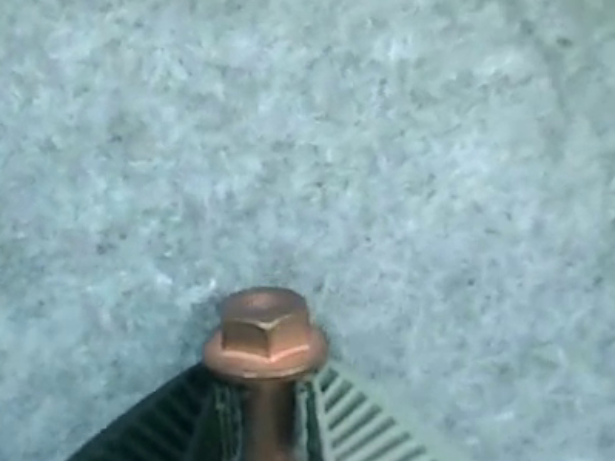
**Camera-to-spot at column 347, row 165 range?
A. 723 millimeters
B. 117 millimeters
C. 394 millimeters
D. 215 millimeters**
B

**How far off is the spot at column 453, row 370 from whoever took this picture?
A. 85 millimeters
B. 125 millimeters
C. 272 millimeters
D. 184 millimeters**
B

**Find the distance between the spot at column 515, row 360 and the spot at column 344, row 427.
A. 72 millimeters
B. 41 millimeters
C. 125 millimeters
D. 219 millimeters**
B

